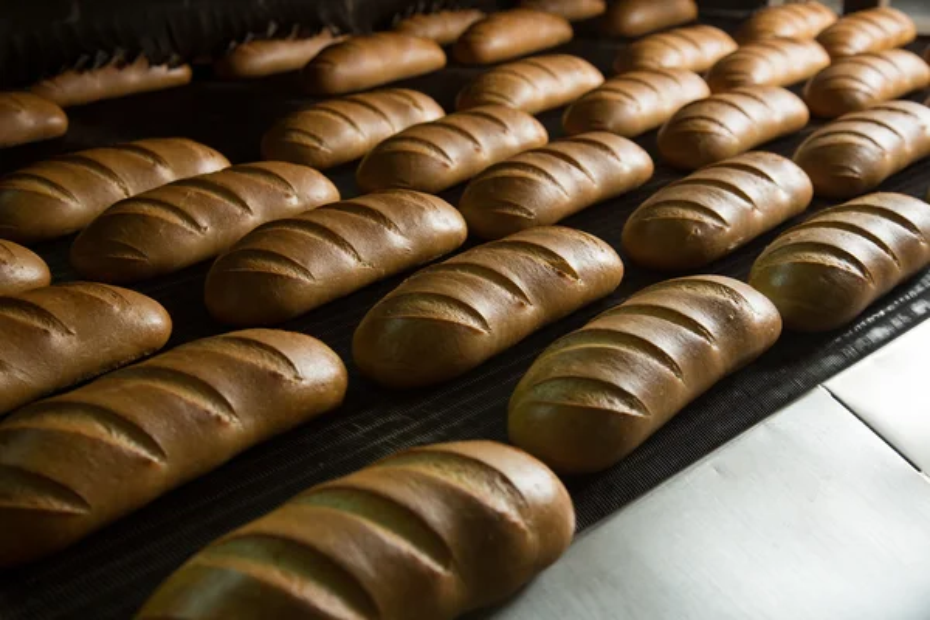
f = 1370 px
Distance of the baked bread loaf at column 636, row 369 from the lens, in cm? 99.4cm.
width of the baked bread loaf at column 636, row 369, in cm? 9.0cm.
